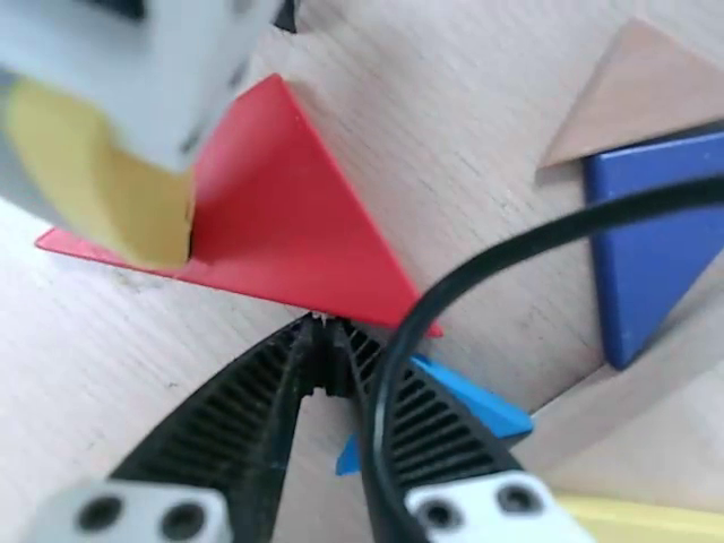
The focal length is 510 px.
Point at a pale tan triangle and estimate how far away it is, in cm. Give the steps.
Pixel: (632, 95)
Edge pixels: (609, 46), (637, 141)
Size in the image = √((637 - 609)² + (141 - 46)²) = 99 px
True size ≈ 2.2 cm
Distance = focal length × true size / size in the image = 510 × 2.2 / 99 = 11.3 cm
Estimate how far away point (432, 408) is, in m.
0.096
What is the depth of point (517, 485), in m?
0.078
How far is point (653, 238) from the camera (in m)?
0.115
